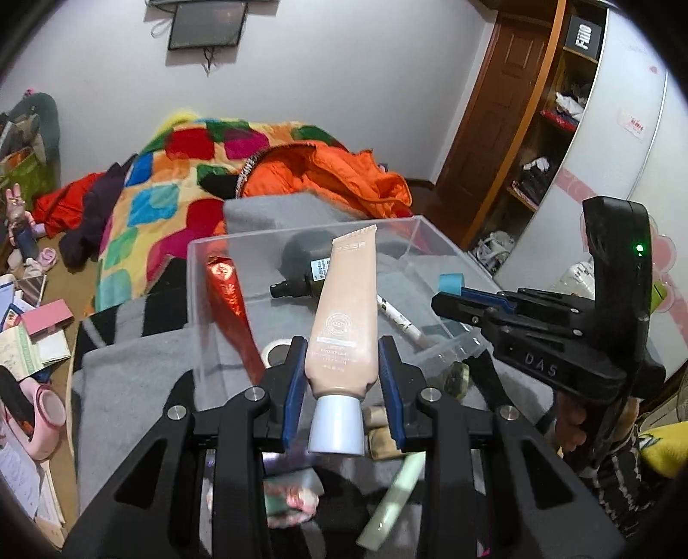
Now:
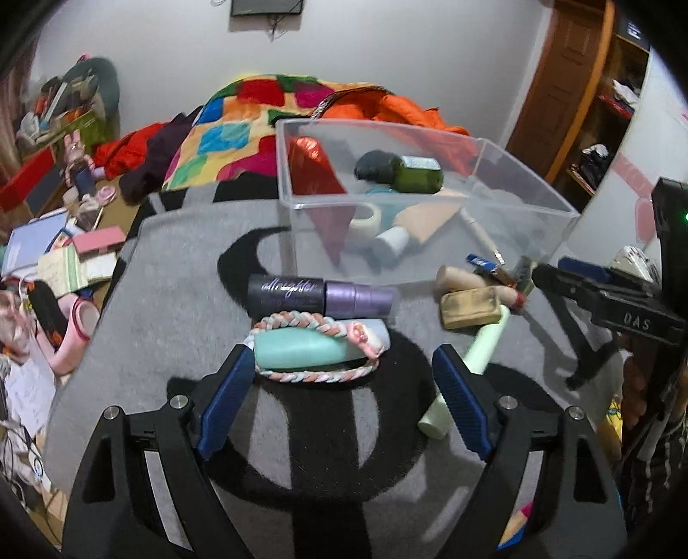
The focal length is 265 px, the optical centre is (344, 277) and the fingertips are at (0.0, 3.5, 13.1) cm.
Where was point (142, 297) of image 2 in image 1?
[107, 449]
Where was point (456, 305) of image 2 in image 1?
[382, 442]
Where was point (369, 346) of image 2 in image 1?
[306, 506]
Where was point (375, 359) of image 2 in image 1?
[313, 511]
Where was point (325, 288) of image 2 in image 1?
[260, 455]
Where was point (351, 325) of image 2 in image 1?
[289, 489]
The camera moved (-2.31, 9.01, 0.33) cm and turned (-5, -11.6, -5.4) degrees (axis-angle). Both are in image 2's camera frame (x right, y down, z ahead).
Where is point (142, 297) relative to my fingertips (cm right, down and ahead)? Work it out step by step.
Same point in image 1: (107, 449)
Lens distortion: too large to triangulate
Estimated depth: about 15.0 cm
Right of the camera: about -14.5 cm
Down from the camera: about 1.4 cm
Offset = (right, down, depth) - fingertips = (-14.5, 1.4, 15.0) - (0.0, 3.5, 13.1) = (-14.5, -2.1, 1.9) cm
Is that point where the fingertips would close? no
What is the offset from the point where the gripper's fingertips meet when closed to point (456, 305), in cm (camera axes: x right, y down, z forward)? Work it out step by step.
Same point in image 1: (382, 442)
Lens distortion: too large to triangulate
Estimated depth: about 16.1 cm
Right of the camera: about 7.3 cm
Down from the camera: about 1.8 cm
Offset = (right, down, depth) - fingertips = (7.3, 1.8, 16.1) - (0.0, 3.5, 13.1) = (7.3, -1.7, 3.0) cm
Is that point where the fingertips would close? no
